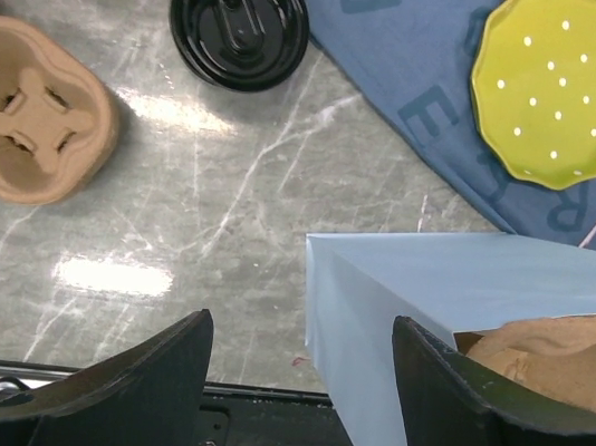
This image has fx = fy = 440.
Prompt: Turning the image 90 degrees clockwise, in which half would the yellow-green dotted plate near (x=561, y=75) land, bottom or top?
Response: bottom

Prompt: Would the right arm have the shorter reach to the brown pulp cup carrier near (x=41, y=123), if arms stood at the photo's left and right edges?
Response: no

